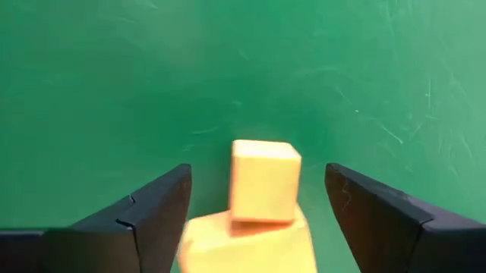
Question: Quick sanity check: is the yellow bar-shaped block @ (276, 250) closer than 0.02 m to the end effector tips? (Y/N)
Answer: N

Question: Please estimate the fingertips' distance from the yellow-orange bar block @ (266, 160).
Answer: Right now, the yellow-orange bar block @ (266, 160) is 0.3 in from the gripper tips.

